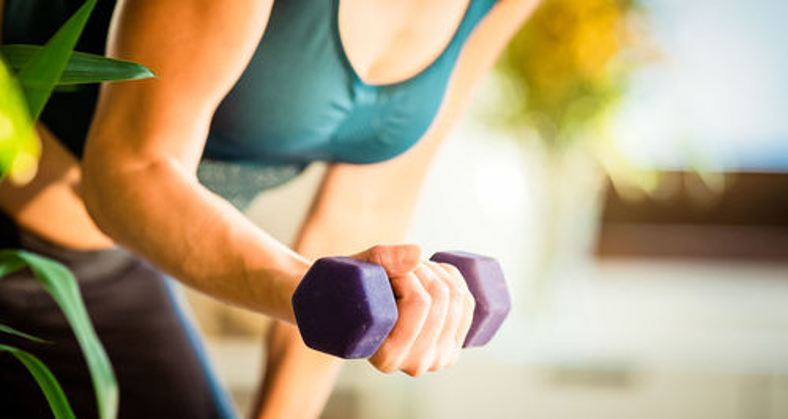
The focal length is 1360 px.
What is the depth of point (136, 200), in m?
1.060
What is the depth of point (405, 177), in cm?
133.0
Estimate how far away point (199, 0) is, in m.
1.064
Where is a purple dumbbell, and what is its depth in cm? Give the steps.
Position in the image: (371, 304)
Endpoints: (293, 311), (508, 292)
Size in pixels = √((508 - 293)² + (311 - 292)²) = 216 px
Physical size ≈ 15.5 cm
Depth = focal length · physical size / size in pixels = 1360 · 15.5 / 216 = 97.6 cm
